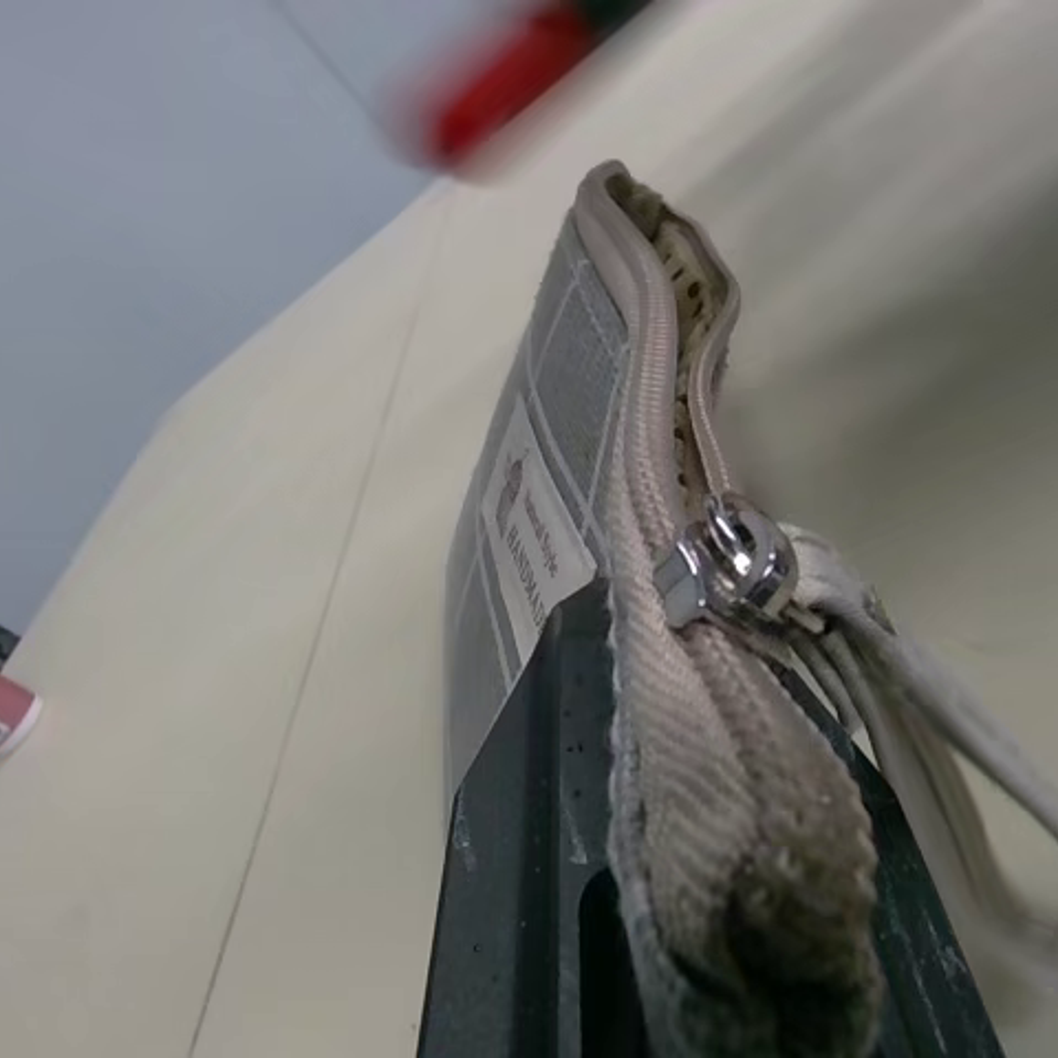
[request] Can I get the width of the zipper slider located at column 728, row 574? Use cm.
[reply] Maybe 1.1 centimeters.
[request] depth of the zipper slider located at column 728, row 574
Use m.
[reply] About 0.069 meters from the camera.
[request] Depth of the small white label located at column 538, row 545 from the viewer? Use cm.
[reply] Close to 13.5 centimeters.
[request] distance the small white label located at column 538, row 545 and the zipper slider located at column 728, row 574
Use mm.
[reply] Looks like 68 millimeters.
